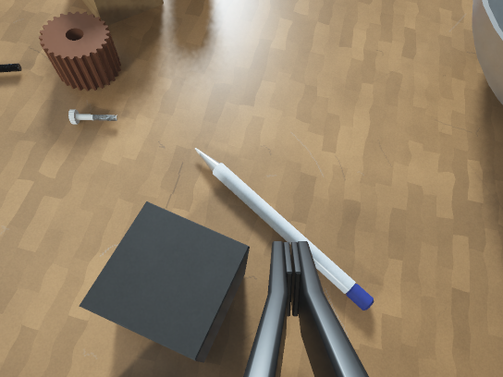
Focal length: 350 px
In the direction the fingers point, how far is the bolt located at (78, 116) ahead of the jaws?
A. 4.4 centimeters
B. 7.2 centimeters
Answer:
B
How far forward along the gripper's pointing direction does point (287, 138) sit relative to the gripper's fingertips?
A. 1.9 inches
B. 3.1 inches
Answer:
B
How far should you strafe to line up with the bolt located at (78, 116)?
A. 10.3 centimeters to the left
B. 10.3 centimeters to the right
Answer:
A
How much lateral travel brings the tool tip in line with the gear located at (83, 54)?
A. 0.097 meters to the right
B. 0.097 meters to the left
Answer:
B
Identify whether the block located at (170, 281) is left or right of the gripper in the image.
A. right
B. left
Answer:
B
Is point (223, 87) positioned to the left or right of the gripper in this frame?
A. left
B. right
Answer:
A
